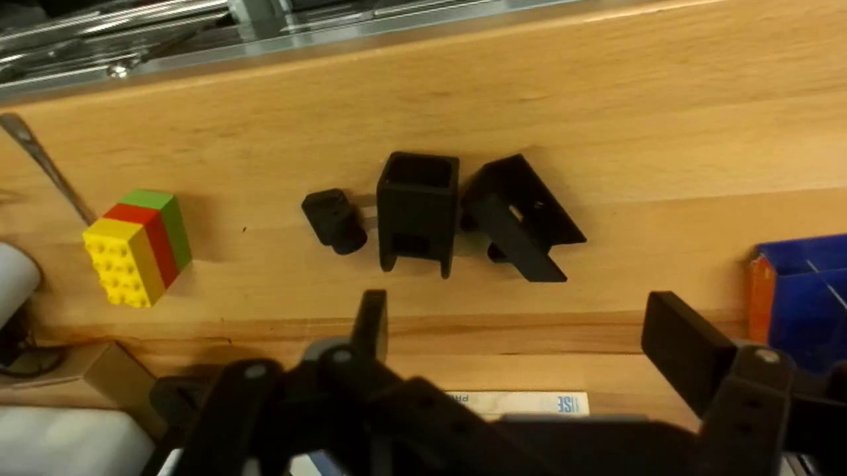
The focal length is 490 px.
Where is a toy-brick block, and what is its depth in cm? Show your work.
Position in the image: (119, 248)
Edges: (107, 218), (140, 307)
Size in pixels = sqrt((140 - 107)^2 + (307 - 218)^2) = 95 px
Real size ≈ 6.7 cm
Depth = focal length * real size / size in pixels = 490 * 6.7 / 95 = 34.6 cm
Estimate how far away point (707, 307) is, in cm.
35.6
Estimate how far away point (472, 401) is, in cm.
45.1
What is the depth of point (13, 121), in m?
0.343
